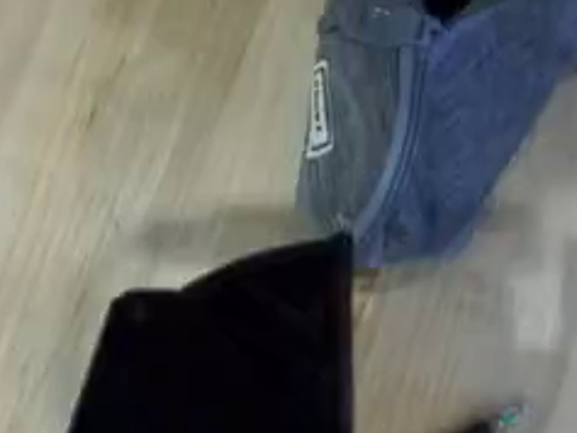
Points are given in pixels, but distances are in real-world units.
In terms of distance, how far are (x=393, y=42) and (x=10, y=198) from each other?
0.638ft

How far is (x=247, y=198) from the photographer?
399 mm

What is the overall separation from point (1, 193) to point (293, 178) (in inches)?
5.16

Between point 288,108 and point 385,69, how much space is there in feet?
0.298

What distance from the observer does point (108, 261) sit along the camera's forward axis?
40.2 cm

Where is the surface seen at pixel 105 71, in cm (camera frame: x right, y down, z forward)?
(-8.2, -6.6, 40.9)

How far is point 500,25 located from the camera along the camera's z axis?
0.320m

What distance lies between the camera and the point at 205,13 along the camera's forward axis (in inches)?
16.06

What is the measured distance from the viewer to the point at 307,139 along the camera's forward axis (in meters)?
0.394

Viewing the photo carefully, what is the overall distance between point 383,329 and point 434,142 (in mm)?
98

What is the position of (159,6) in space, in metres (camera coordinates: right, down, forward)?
(-0.059, -0.097, 0.410)

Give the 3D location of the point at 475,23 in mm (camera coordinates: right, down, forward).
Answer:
(67, -69, 311)

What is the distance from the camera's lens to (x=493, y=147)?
0.358 metres

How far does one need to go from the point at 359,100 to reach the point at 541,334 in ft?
0.455

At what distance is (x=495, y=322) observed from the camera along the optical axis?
386 mm

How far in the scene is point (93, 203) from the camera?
0.405 metres

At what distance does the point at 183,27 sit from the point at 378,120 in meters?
0.129

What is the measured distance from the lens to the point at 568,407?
38.0cm
